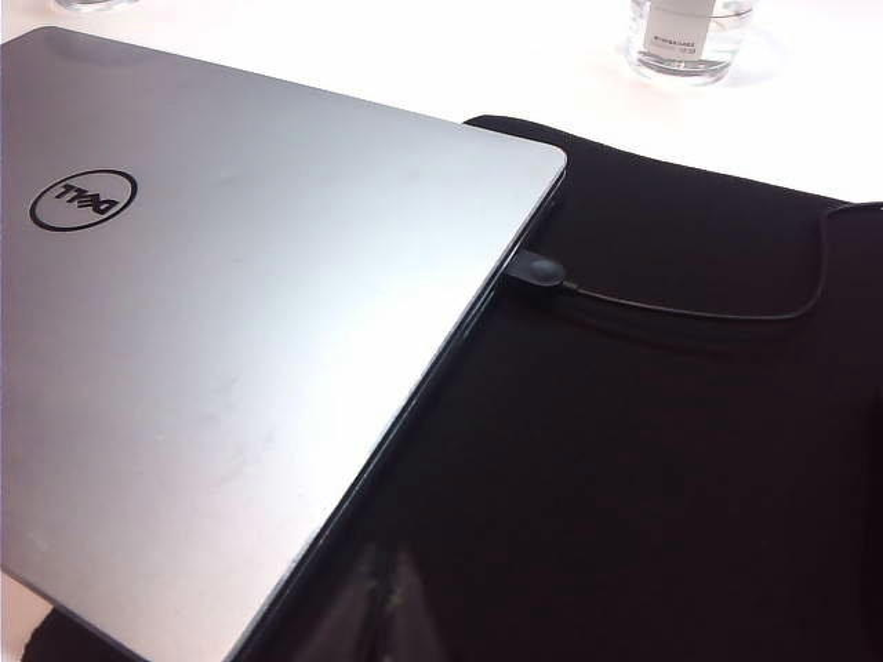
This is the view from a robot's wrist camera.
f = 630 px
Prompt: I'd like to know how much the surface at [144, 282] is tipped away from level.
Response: 1°

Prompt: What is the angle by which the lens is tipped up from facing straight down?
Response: 42°

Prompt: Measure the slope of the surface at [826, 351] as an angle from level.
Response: 1°

